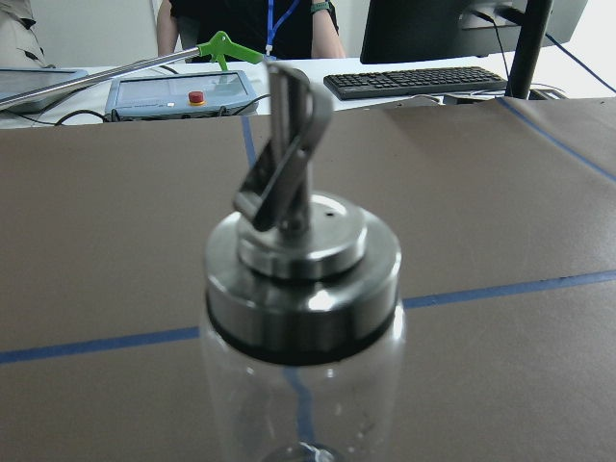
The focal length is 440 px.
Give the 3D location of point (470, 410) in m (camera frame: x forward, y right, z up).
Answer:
(0.263, 0.095, -0.107)

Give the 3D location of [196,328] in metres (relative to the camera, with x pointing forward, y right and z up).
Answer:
(0.310, -0.078, -0.069)

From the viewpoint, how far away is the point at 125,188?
46.5cm

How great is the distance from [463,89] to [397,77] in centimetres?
15.8

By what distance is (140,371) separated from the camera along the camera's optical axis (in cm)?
27.9

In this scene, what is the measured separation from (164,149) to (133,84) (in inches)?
20.81

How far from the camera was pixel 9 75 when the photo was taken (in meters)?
1.02

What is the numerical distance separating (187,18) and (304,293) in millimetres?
1679

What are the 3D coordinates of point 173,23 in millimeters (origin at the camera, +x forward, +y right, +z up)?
(1562, -476, 724)

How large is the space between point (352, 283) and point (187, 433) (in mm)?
189

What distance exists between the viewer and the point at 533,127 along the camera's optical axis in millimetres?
627

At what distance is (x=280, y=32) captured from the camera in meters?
1.48

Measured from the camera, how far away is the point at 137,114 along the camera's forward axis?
33.16 inches

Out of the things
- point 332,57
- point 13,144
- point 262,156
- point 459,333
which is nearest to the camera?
point 262,156

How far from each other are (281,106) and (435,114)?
2.025 feet

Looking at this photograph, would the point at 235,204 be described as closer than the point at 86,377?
Yes

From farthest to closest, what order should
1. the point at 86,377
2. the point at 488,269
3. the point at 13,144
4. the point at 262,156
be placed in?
the point at 13,144 > the point at 488,269 > the point at 86,377 > the point at 262,156

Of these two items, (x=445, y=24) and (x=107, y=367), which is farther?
(x=445, y=24)

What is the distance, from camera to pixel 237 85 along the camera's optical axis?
984 millimetres

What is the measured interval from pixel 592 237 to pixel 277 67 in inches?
16.48

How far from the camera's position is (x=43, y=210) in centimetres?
42.7

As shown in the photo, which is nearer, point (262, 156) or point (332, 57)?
point (262, 156)

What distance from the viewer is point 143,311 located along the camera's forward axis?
32.1cm
